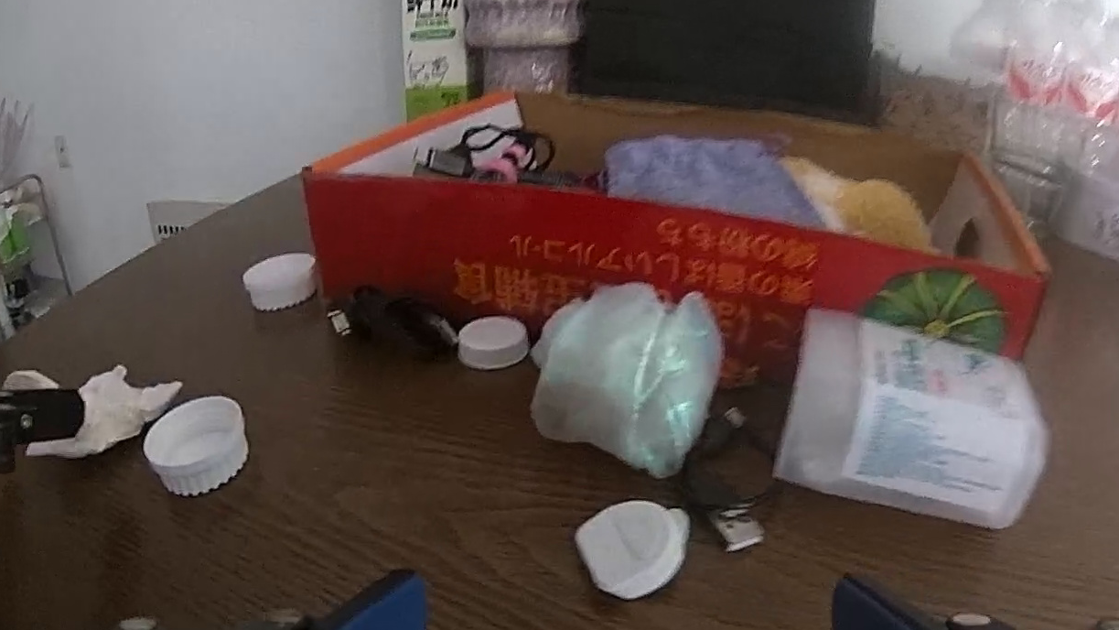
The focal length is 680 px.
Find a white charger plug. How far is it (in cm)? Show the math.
Position in the image: (631, 548)
Edges: (588, 571), (690, 522)
Size in the image = √((690 − 588)² + (571 − 522)²) = 113 px
Physical size ≈ 3.2 cm
Depth = focal length × physical size / size in the image = 680 × 3.2 / 113 = 19.3 cm
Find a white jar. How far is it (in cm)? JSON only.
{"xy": [916, 419], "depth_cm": 19.0}
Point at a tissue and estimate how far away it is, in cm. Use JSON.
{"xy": [116, 416], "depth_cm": 22.3}
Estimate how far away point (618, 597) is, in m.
0.18
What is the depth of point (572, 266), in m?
0.27
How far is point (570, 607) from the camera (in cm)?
18.3
